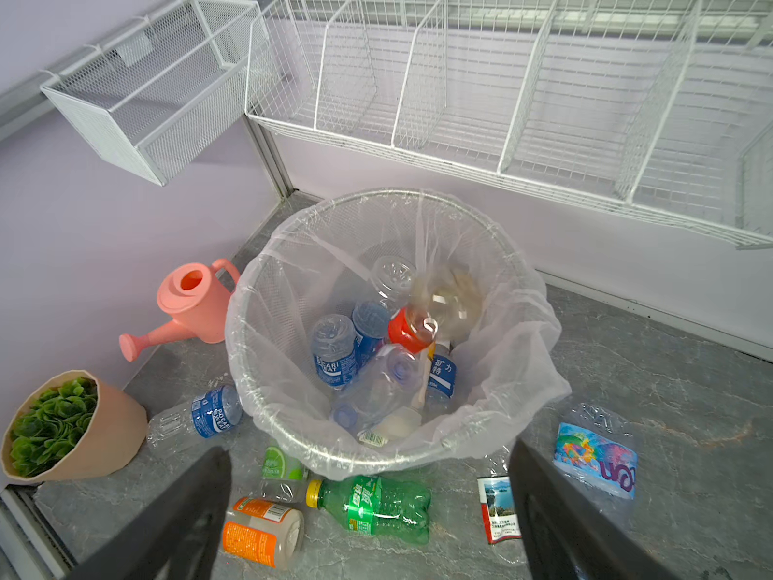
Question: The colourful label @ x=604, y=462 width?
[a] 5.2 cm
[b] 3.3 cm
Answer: [a]

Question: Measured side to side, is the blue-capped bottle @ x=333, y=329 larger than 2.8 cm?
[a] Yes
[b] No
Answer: [a]

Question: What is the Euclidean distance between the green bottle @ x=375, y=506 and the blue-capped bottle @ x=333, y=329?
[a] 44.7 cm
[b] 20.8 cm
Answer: [b]

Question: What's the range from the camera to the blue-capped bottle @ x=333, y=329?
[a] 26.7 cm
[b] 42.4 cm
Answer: [b]

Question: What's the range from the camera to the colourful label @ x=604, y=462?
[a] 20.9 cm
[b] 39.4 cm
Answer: [b]

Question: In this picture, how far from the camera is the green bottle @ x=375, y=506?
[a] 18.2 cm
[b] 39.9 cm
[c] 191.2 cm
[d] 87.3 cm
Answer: [b]

